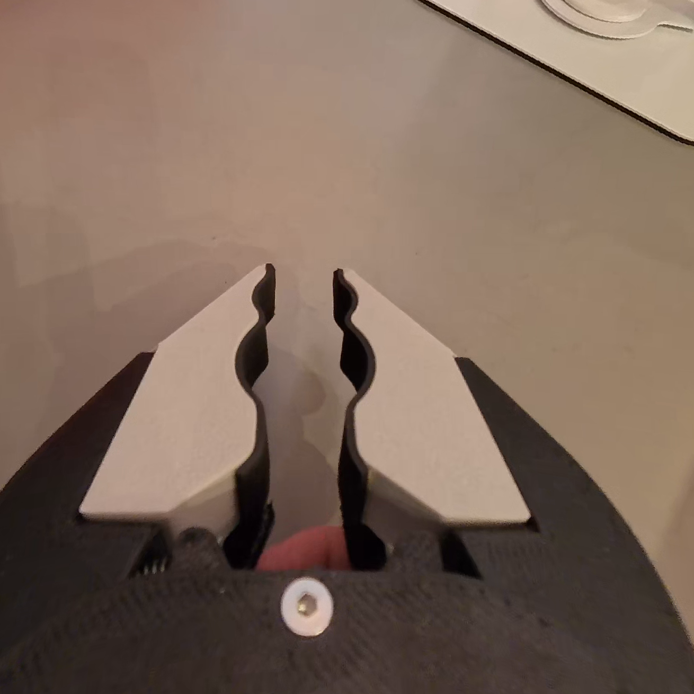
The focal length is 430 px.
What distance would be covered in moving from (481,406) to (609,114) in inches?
10.15

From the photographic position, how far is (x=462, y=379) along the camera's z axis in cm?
9.2

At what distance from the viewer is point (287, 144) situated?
0.678 ft

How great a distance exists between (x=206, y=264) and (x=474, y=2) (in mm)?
253

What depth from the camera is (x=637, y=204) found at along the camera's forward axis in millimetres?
234

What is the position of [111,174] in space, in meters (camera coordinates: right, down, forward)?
(-0.110, -0.080, 0.181)

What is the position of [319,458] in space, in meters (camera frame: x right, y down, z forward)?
(-0.011, 0.040, 0.160)

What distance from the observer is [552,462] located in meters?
0.077

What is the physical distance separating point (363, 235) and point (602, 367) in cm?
11.7

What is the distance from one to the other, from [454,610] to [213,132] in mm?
217

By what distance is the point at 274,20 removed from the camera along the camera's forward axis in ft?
0.775

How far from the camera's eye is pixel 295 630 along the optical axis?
0.168 feet

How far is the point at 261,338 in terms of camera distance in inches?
4.18

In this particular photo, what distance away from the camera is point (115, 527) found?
6.1 centimetres

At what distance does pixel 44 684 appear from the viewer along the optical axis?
4.3cm

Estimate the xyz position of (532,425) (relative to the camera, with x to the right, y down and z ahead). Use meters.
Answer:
(0.033, 0.014, 0.084)
